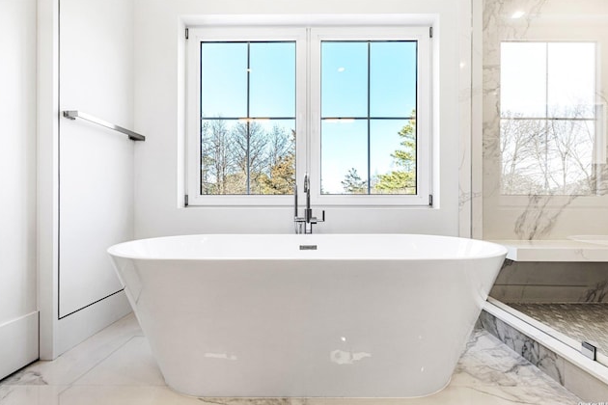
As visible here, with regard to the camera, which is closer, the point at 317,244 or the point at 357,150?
the point at 317,244

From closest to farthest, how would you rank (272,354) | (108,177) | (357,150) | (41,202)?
(272,354)
(41,202)
(108,177)
(357,150)

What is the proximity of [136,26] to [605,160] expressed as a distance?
2600mm

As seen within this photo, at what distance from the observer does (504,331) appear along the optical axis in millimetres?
1858

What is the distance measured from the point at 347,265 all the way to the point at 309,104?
4.95ft

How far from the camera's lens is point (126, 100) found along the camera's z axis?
88.6 inches

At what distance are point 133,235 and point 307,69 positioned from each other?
151cm

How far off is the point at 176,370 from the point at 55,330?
0.70m

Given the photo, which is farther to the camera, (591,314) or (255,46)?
(255,46)

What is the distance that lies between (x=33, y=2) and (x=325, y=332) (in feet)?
5.96

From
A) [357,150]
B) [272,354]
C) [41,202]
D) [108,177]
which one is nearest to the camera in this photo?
[272,354]

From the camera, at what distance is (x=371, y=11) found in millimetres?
2295

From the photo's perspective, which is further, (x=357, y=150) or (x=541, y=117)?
(x=357, y=150)

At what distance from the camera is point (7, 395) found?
1343mm

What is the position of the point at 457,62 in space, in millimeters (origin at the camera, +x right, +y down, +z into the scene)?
(925, -844, 2272)

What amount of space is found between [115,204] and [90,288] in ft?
1.54

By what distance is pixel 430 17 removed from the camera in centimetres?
233

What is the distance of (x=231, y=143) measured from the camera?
2.49 meters

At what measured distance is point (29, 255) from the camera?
1.59 m

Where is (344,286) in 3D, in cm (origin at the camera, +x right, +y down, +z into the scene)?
(13, 27, 120)

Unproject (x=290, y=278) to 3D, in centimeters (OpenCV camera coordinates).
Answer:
(-4, 24, 120)

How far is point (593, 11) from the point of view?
170cm

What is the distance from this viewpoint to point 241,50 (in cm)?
249
